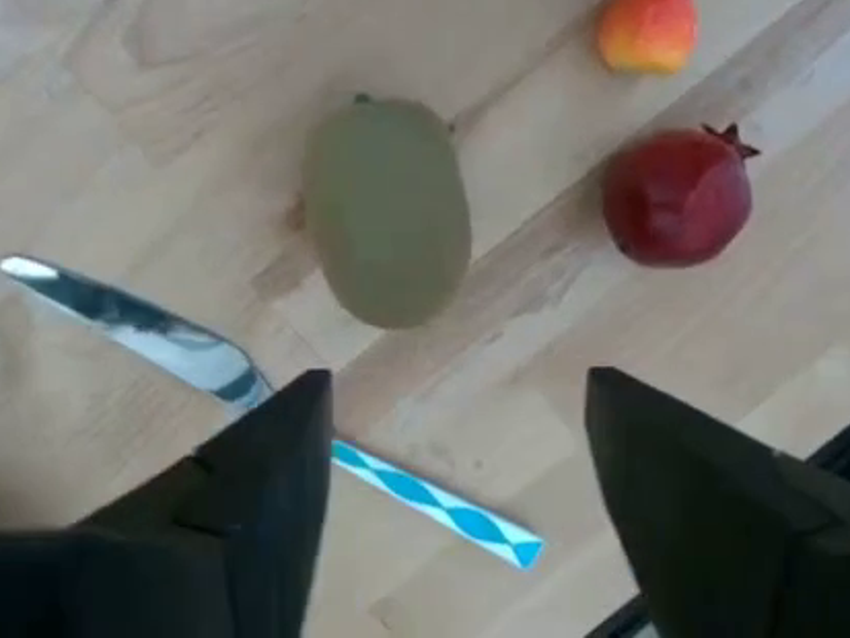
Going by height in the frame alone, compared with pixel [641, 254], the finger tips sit lower.
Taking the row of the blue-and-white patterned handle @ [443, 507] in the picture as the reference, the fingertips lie above it.
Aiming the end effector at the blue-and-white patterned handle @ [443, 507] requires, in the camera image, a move down.
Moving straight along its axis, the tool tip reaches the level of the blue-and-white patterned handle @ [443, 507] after 4.6 inches.
